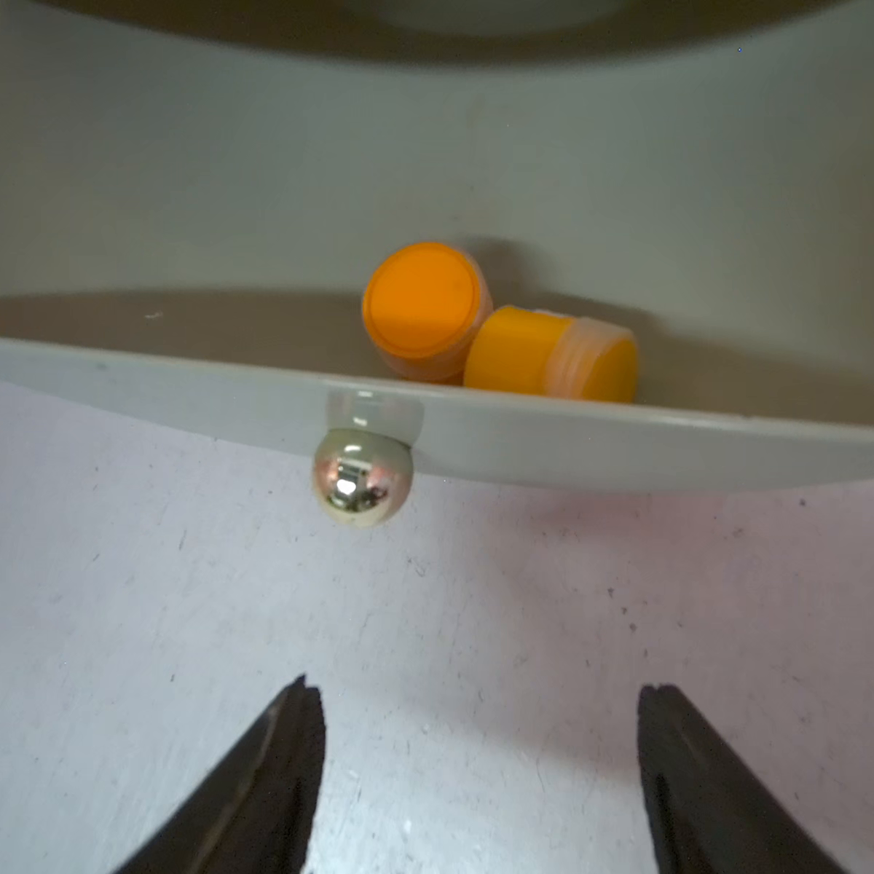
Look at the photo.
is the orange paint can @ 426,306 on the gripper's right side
nope
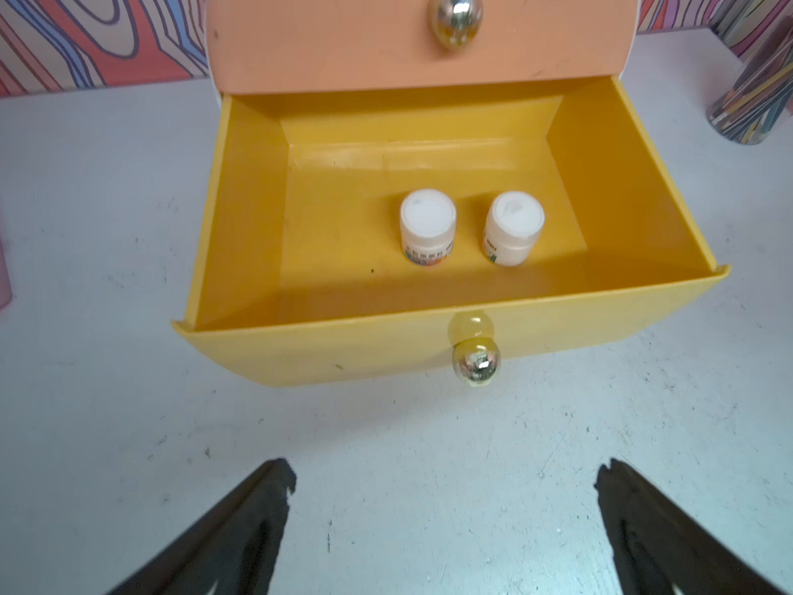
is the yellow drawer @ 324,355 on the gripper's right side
nope
